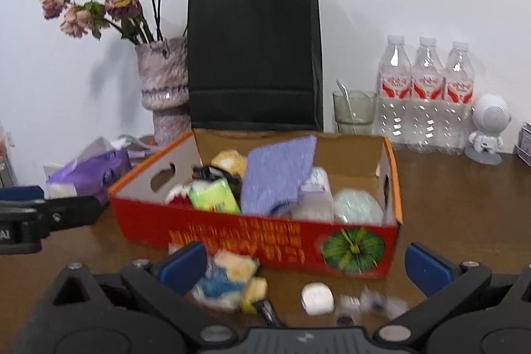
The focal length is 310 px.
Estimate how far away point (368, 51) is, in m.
0.565
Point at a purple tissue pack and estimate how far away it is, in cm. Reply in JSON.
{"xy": [88, 178], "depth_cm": 37.4}
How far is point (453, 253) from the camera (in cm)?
31.2
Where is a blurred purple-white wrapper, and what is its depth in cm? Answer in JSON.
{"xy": [371, 304], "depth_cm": 25.3}
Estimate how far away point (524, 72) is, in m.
0.496
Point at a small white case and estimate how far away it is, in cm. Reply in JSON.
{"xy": [316, 299], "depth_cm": 25.7}
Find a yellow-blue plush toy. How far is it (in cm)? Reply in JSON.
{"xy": [230, 280], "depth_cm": 26.5}
